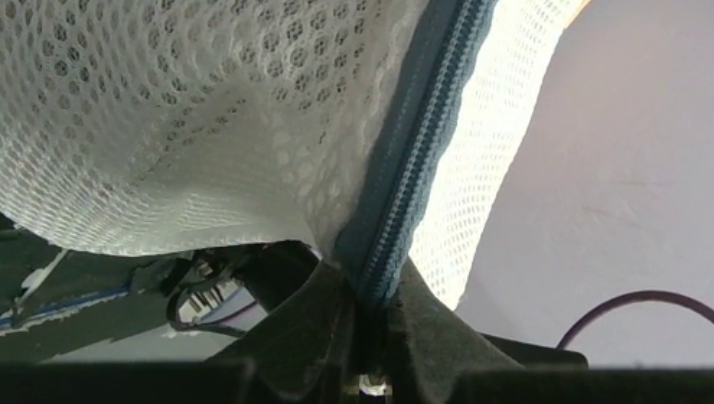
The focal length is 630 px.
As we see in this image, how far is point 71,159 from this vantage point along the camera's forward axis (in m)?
0.150

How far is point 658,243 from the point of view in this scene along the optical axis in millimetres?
673

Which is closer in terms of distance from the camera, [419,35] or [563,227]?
[419,35]

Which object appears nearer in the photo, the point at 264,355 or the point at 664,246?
the point at 264,355

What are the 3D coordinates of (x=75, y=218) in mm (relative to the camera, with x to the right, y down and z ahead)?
(-73, 4, 165)

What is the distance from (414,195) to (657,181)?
0.649 meters

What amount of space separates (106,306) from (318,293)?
34.6 cm

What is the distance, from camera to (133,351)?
20.45 inches

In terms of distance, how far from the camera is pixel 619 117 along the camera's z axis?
679 millimetres

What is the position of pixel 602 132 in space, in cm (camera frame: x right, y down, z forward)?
(27.6, -7.9, 68.7)

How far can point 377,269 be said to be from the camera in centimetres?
10.9

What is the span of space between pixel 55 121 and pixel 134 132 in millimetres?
20

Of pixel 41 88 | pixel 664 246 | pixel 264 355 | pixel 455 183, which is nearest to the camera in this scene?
pixel 264 355

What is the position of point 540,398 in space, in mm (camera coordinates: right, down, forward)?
(10, 10, 33)

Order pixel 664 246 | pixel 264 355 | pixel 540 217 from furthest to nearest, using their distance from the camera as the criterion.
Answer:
1. pixel 540 217
2. pixel 664 246
3. pixel 264 355

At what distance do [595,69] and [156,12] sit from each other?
0.650m

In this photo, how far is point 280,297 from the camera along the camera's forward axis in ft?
1.635

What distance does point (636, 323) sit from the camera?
689 mm

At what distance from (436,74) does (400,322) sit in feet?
0.128

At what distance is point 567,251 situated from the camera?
712 mm

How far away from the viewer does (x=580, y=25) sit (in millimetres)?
688

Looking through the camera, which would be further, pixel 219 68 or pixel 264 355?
pixel 219 68
